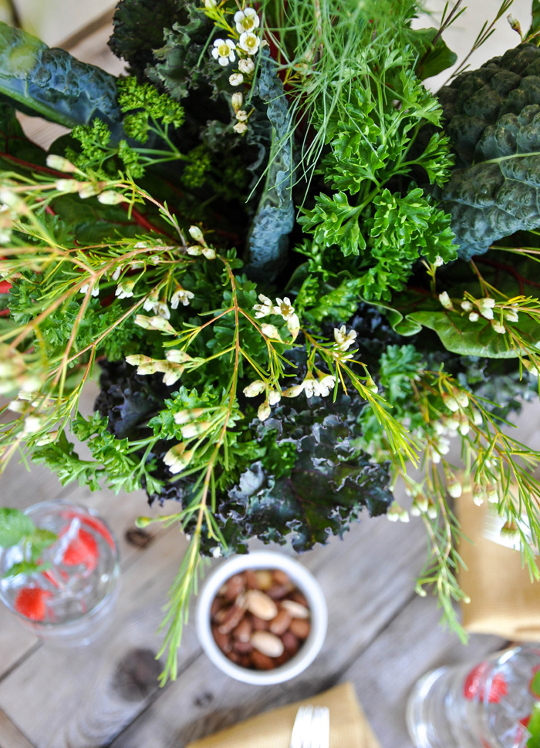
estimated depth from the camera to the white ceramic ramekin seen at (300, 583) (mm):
536
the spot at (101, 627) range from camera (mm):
536
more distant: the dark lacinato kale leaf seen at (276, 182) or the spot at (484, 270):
spot at (484, 270)
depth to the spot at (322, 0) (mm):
322
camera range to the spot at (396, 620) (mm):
558
